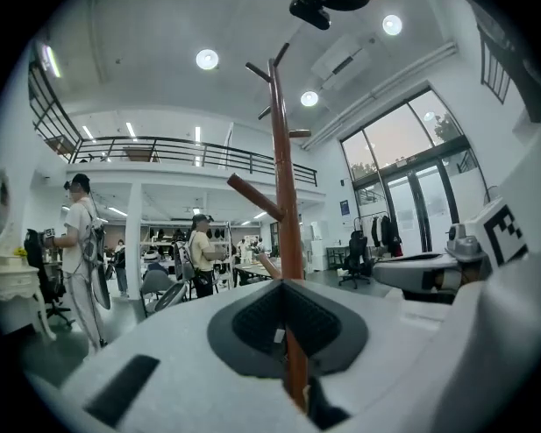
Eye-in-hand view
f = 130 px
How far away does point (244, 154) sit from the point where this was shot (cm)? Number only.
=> 358.2
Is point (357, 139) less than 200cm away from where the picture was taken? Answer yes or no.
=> No
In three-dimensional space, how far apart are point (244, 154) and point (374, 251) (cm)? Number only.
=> 459.5
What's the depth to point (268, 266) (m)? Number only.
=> 0.232
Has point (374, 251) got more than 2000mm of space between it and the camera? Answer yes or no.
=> Yes
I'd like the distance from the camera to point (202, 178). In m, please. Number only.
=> 2.692
